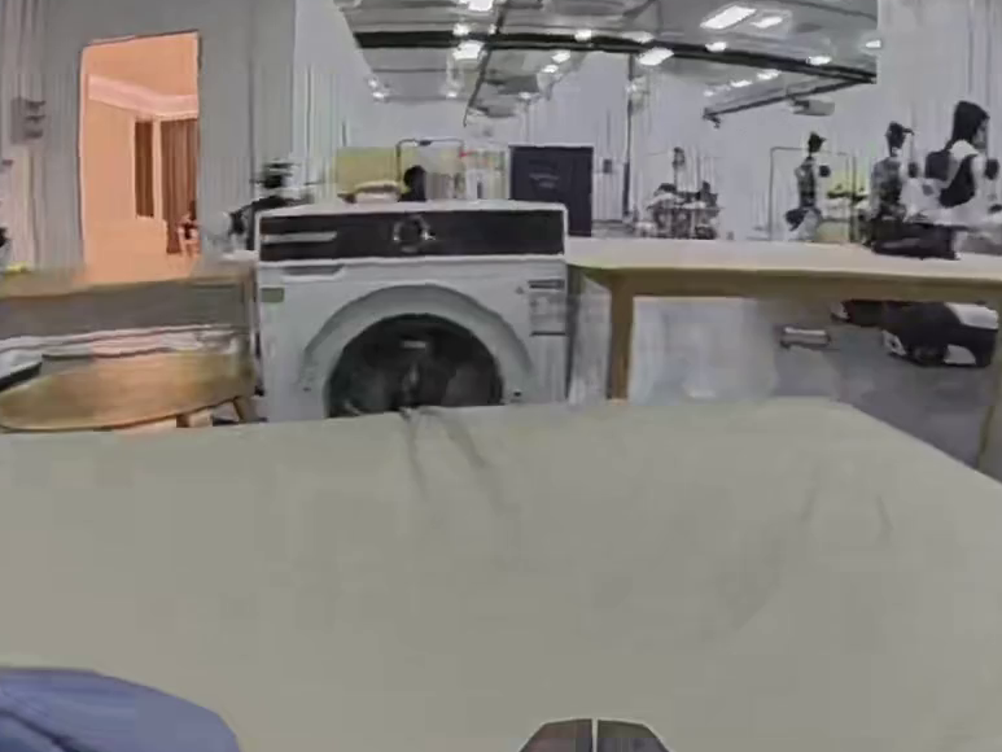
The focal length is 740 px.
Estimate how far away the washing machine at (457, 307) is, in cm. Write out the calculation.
True span ≈ 58.3 cm
Edge pixels: (258, 313), (568, 304)
Span in pixels = √((568 - 258)² + (313 - 304)²) = 310 px
Depth = focal length · true span / span in pixels = 740 · 58.3 / 310 = 139.2 cm
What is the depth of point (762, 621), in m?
0.499
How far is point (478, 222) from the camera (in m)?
1.312
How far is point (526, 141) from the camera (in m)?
7.805
